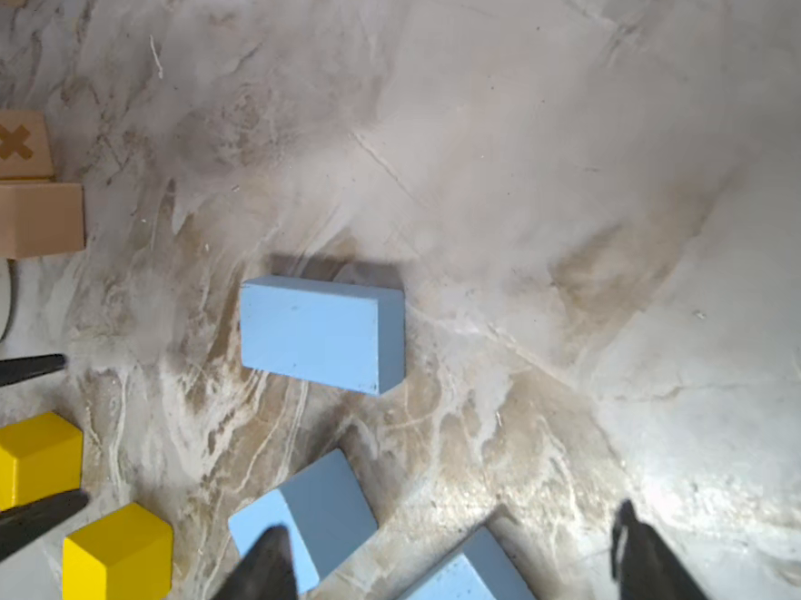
How far would I have to move to get from the yellow cube at (x=117, y=559) to the blue block at (x=322, y=332) in a straight line? Use centimeters. Roughly is fine. Just the number. -> 14
Give your best guess for how wide the blue block at (x=322, y=332) is. Use centimeters. Roughly is fine. Just the number. -> 3
Find the depth of the blue block at (x=322, y=332). Use centimeters. Roughly is fine. Just the number. -> 20
